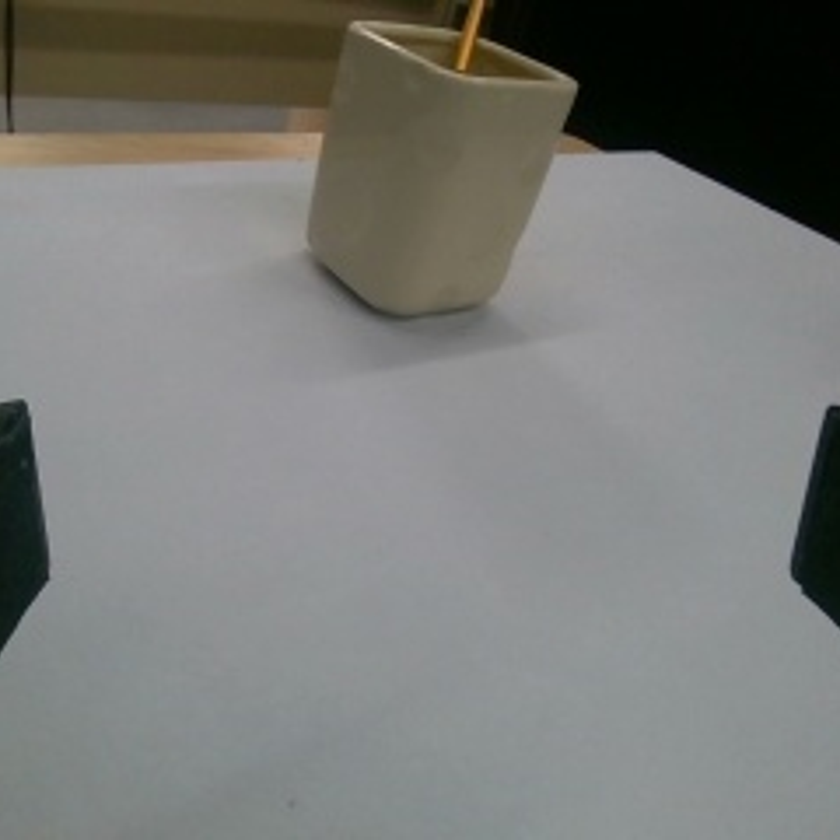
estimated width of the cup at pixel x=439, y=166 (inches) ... 4
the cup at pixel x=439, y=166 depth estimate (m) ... 0.30
